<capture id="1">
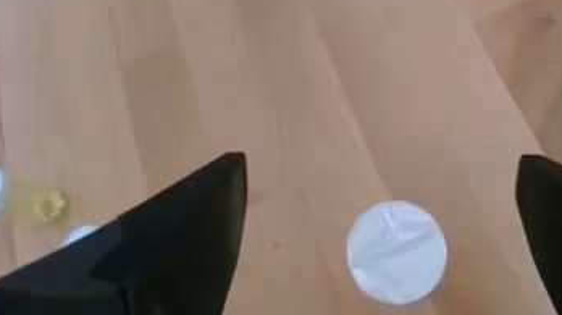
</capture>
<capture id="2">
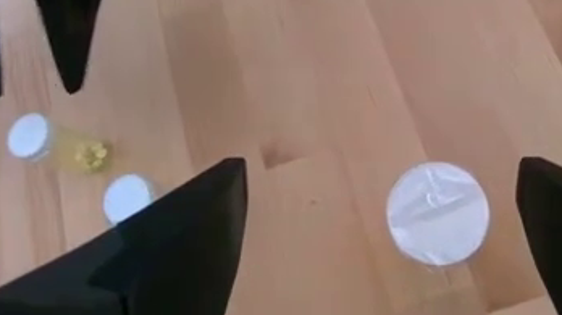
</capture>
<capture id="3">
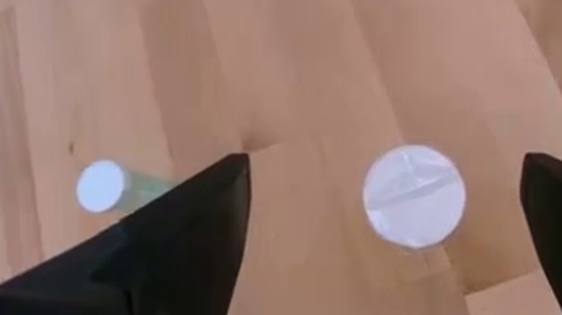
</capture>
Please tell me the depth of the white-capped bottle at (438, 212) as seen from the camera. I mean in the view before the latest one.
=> about 23 centimeters
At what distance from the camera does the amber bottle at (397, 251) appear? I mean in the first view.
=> about 24 centimeters
